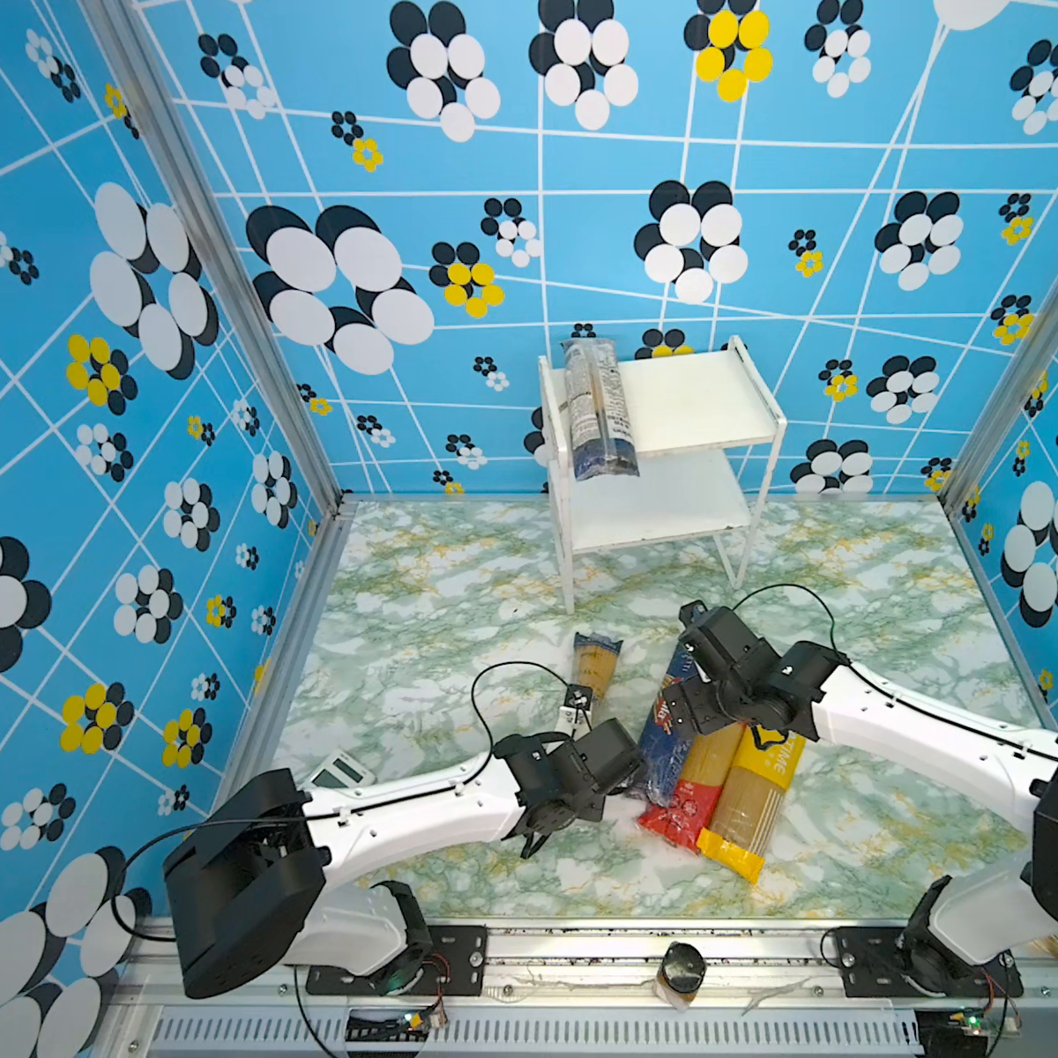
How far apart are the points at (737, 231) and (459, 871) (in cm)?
92.5
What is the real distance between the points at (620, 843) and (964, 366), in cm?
90.2
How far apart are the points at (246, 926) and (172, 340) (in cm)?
74.5
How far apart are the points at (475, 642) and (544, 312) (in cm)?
52.3
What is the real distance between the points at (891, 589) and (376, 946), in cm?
90.6
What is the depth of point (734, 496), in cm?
101.5
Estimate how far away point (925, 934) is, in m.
0.647
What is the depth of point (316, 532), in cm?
123.2
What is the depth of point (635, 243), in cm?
90.8
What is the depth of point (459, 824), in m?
0.525
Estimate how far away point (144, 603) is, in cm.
78.3
